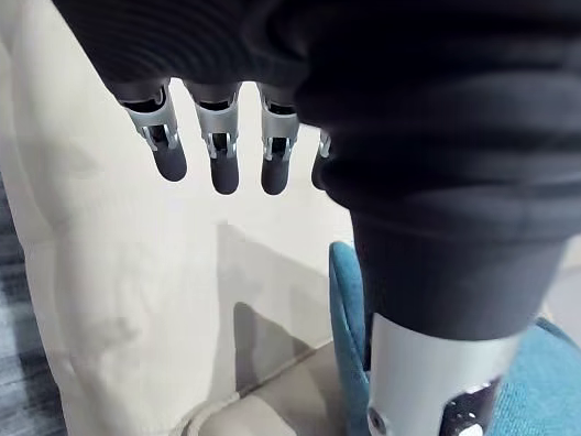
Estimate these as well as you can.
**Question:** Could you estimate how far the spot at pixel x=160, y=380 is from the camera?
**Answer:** approx. 23.4 cm

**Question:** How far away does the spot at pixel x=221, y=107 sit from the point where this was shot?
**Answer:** approx. 13.9 cm

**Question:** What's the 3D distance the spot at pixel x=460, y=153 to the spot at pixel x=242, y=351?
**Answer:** approx. 25.5 cm

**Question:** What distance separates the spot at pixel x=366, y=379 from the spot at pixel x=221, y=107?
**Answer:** approx. 15.4 cm

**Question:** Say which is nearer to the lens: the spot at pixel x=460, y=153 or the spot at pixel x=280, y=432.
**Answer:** the spot at pixel x=460, y=153

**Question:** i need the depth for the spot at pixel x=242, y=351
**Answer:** approx. 26.4 cm

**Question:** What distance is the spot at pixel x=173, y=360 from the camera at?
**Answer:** approx. 23.7 cm

